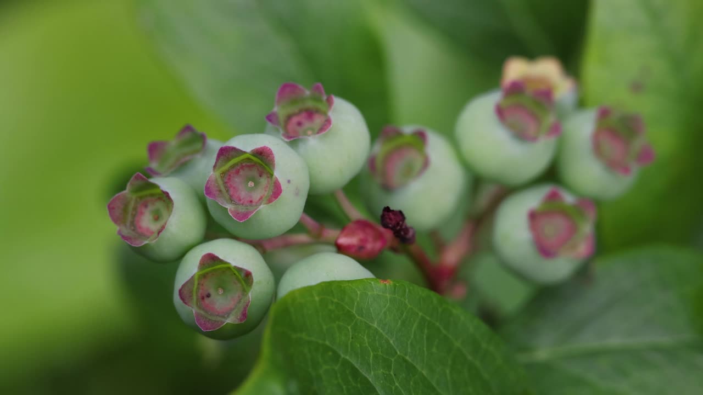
> What's the real length of the unripe blueberry at pixel (321,134), longest dimension in centimetres? Round it. Just the number.
1
> Guess how far the pink calyx crown at pixel (243,180) is from the lens. Report lengths in centimetres. Round it. Just the number.
10
